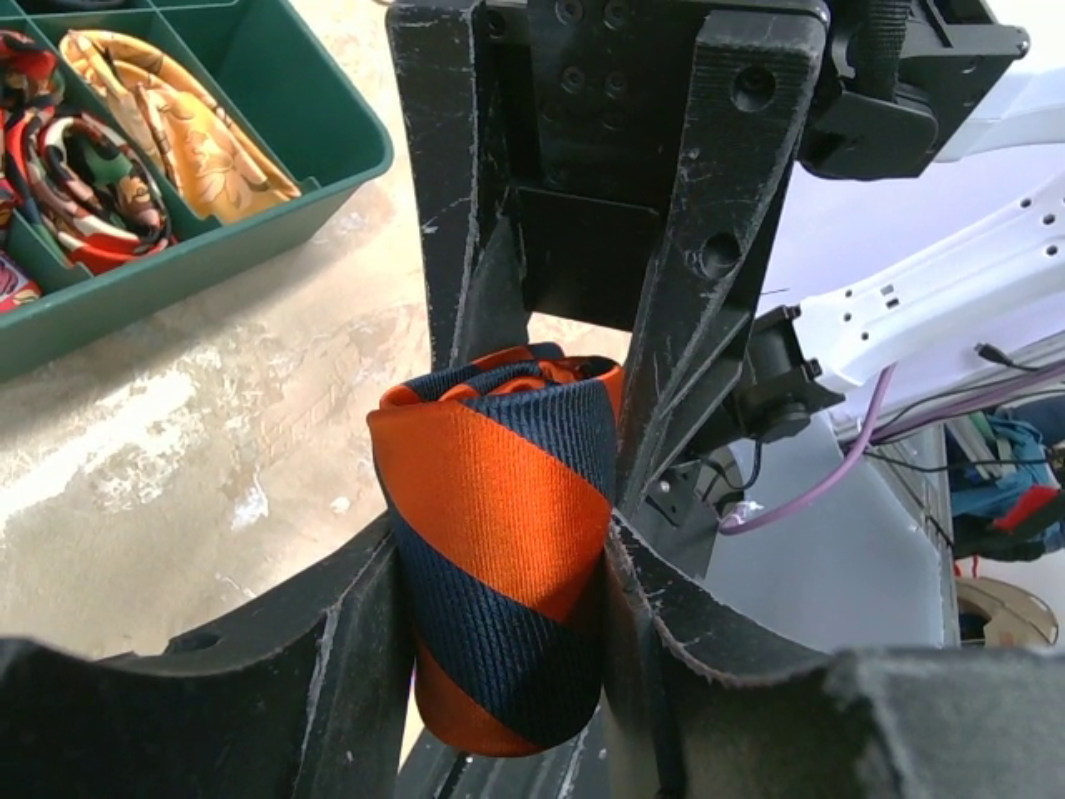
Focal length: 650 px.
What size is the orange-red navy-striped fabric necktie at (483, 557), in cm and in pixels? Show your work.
Physical size ≈ 7.5 cm
Edges: (470, 754), (498, 353)
Size in pixels = √((498 − 470)² + (754 − 353)²) = 402 px
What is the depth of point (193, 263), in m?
0.275
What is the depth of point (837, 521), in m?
0.746
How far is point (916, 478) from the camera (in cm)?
98.9
